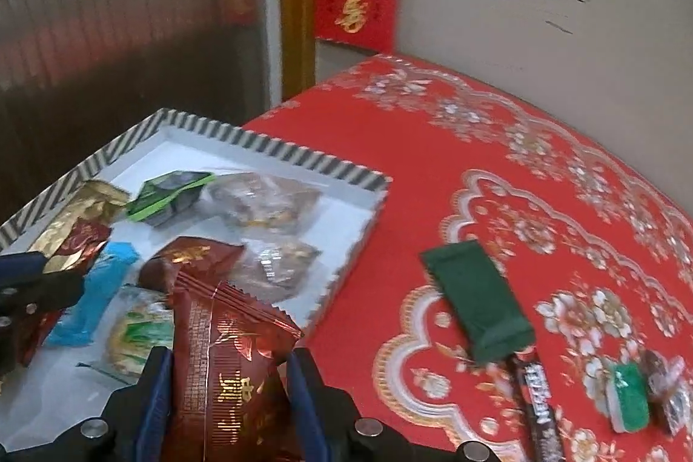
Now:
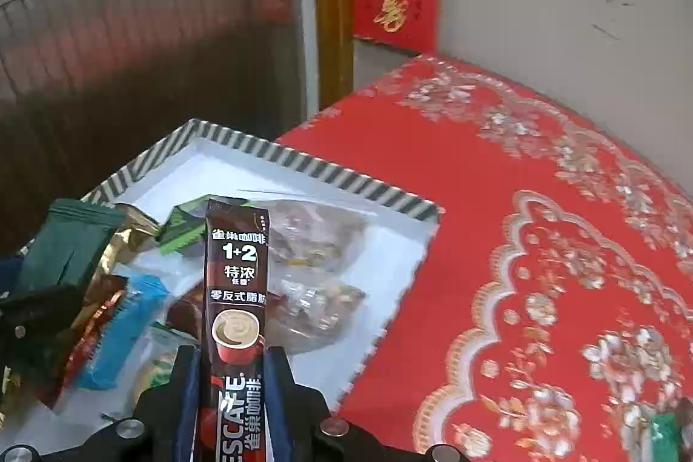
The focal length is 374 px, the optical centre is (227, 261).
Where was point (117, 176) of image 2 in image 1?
[91, 159]
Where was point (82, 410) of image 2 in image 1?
[60, 366]
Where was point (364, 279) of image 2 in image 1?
[318, 239]
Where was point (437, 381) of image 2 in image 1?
[392, 330]
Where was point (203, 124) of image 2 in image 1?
[172, 113]
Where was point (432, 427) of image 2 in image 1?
[390, 371]
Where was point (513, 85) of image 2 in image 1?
[469, 80]
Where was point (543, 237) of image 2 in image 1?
[492, 209]
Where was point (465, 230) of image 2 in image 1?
[415, 202]
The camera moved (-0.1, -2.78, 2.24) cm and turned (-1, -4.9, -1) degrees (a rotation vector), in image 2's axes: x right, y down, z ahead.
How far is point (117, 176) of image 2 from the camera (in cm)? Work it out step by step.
In image 1: (91, 159)
Lens distortion: too large to triangulate
Depth: about 27.9 cm
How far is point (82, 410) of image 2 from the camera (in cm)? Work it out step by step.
In image 1: (60, 366)
Lens distortion: too large to triangulate
Depth: about 19.4 cm
